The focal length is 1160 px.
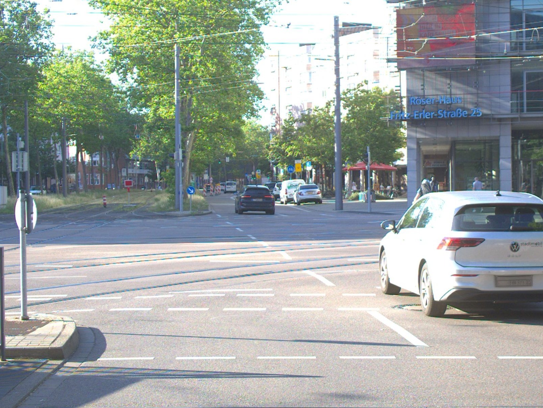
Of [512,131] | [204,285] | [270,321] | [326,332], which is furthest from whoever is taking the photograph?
[512,131]

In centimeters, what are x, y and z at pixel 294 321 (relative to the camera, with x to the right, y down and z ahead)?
(25, 132, 1314)

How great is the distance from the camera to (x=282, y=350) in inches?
425

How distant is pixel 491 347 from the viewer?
11.1 metres

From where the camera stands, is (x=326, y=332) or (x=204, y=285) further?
(x=204, y=285)

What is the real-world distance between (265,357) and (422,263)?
4.21m

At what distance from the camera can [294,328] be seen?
12.5 m

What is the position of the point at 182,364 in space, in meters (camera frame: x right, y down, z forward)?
(-0.76, 1.36, 9.96)

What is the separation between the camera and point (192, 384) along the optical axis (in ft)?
29.3

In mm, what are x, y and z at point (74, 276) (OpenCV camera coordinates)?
(-3385, 1232, 20029)

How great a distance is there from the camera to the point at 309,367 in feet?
32.1

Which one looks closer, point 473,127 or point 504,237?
point 504,237

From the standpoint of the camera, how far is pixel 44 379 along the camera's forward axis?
30.0 feet

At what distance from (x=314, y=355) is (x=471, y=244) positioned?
283 cm

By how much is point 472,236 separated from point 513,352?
2056 millimetres

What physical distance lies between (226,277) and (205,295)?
3375 millimetres

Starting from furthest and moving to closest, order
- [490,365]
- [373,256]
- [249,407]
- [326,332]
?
[373,256] → [326,332] → [490,365] → [249,407]

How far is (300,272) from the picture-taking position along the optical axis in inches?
809

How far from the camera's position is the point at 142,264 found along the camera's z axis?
22580 millimetres

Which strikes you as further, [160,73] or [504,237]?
[160,73]

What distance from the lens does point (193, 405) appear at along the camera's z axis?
26.9 feet

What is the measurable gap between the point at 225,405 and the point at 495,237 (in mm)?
5200

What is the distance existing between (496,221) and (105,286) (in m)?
7.54
